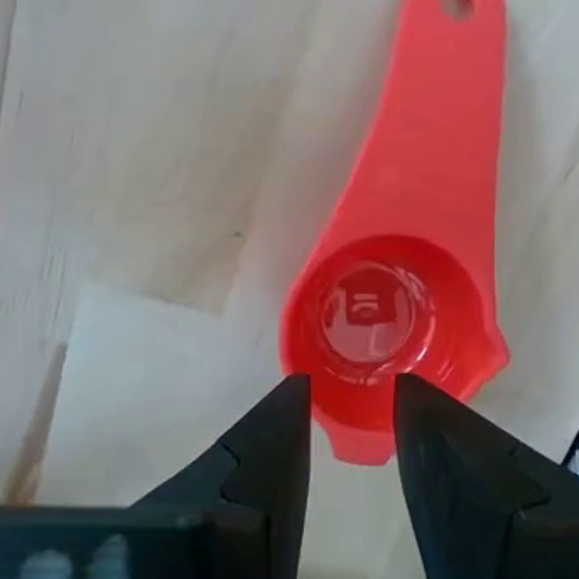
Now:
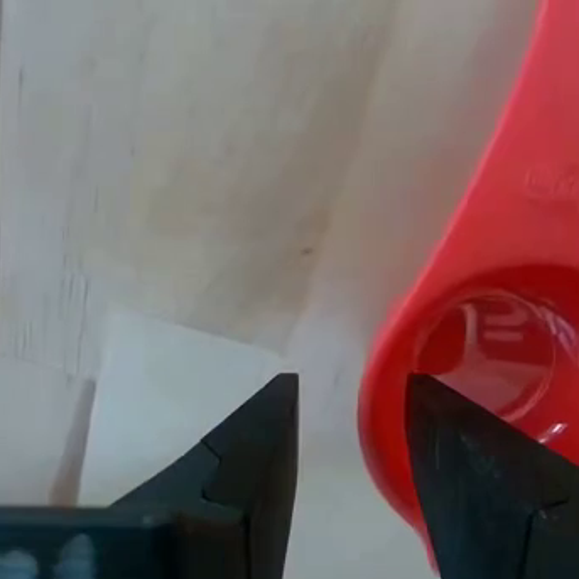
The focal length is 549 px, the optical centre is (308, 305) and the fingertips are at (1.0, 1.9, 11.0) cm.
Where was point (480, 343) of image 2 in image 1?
[355, 297]
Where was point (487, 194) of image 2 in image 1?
[359, 188]
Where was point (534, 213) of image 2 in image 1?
[389, 200]
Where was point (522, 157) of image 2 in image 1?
[380, 165]
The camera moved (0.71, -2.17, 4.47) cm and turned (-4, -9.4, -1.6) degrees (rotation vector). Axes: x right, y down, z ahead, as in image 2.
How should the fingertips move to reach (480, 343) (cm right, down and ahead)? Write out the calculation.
Match in image 1: (355, 297)
Lens distortion: small
Corrected for the turn = (355, 297) rotated by (4, 9.4, 1.6) degrees = (449, 260)
Shift in y = 260 - 343 = -83 px
Pixels from centre = 260 - 305 = -45 px
Depth = (focal length * move down - pixels from centre * move ahead) / shift = (549 * (-2.17) - (-45) * 4.47) / (-83) = (-1191.33 - (-201.15)) / (-83) = -990.18 / (-83) = 11.9 cm
Right of the camera = (x - centre x) * depth / focal length = (480 - 308) * 11.9 / 549 = 3.7 cm
Down from the camera = (y - centre y) * depth / focal length = (343 - 305) * 11.9 / 549 = 0.8 cm
From the fingertips = (right, down, depth) - fingertips = (3.7, 0.8, 11.9) - (1.0, 1.9, 11.0) = (2.7, -1.1, 0.9) cm
If I closed now, would that point be between the fingertips? maybe
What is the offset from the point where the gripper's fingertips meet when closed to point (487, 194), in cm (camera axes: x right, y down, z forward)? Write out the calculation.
Match in image 1: (359, 188)
Lens distortion: small
Corrected for the turn = (359, 188) rotated by (4, 9.4, 1.6) degrees = (458, 146)
Shift in y = 146 - 194 = -48 px
Pixels from centre = 146 - 305 = -159 px
Depth = (focal length * move down - pixels from centre * move ahead) / shift = (549 * (-2.17) - (-159) * 4.47) / (-48) = (-1191.33 - (-710.73)) / (-48) = -480.6 / (-48) = 10.0 cm
Right of the camera = (x - centre x) * depth / focal length = (487 - 308) * 10.0 / 549 = 3.3 cm
Down from the camera = (y - centre y) * depth / focal length = (194 - 305) * 10.0 / 549 = -2.0 cm
From the fingertips = (right, down, depth) - fingertips = (3.3, -2.0, 10.0) - (1.0, 1.9, 11.0) = (2.3, -3.9, -1.0) cm
If I closed now, would that point be between the fingertips? no
